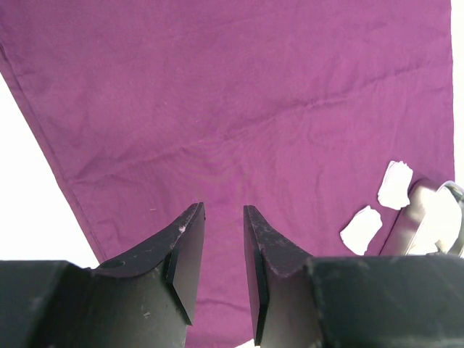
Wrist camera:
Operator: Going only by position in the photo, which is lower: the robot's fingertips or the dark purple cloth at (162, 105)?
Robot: the robot's fingertips
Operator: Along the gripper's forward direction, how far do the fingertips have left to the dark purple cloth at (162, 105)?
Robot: 17.5 centimetres
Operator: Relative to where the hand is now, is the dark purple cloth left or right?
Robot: left
